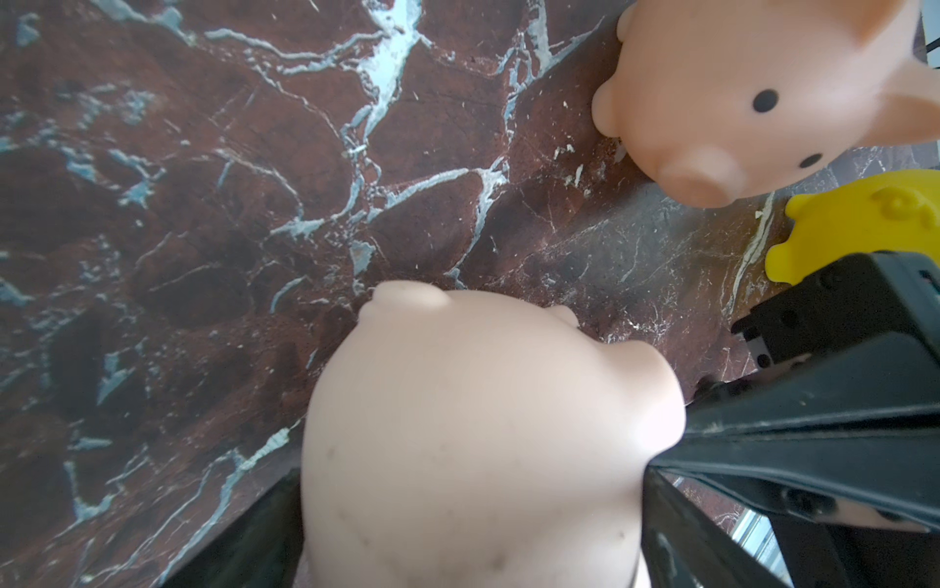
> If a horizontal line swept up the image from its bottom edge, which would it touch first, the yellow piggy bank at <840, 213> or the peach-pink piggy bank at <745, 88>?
The yellow piggy bank
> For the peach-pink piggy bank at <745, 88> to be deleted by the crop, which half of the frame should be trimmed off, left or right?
Right
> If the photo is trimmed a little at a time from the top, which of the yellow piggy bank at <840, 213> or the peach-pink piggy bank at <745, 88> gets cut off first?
The peach-pink piggy bank
